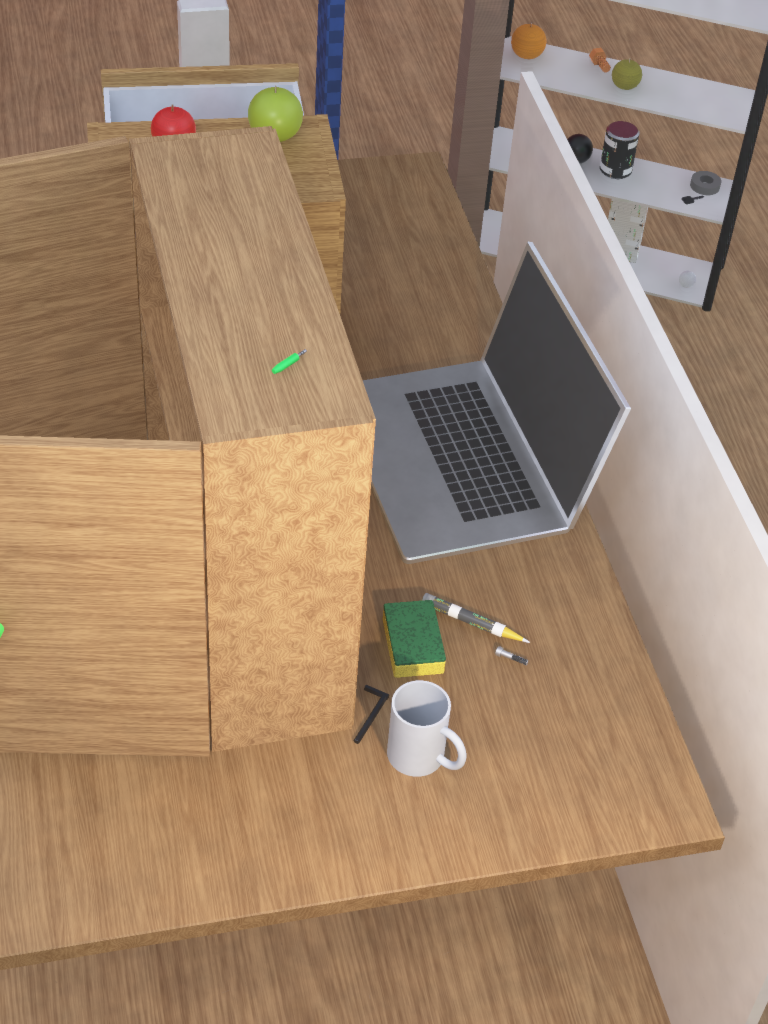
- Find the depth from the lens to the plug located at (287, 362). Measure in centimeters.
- The depth of the plug located at (287, 362) is 174 centimeters.
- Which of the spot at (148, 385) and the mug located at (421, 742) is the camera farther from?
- Of the spot at (148, 385) and the mug located at (421, 742), the more remote from the camera is the spot at (148, 385).
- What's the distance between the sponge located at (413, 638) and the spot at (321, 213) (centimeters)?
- Going straight from the sponge located at (413, 638) to the spot at (321, 213) covers 60 centimeters.
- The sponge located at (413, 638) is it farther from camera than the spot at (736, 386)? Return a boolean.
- False
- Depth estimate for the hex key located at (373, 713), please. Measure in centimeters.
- The estimated depth of the hex key located at (373, 713) from the camera is 208 centimeters.
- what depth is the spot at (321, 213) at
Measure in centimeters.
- The camera sees the spot at (321, 213) at a depth of 230 centimeters.
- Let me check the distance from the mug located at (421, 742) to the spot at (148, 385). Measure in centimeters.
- The mug located at (421, 742) and the spot at (148, 385) are 64 centimeters apart.
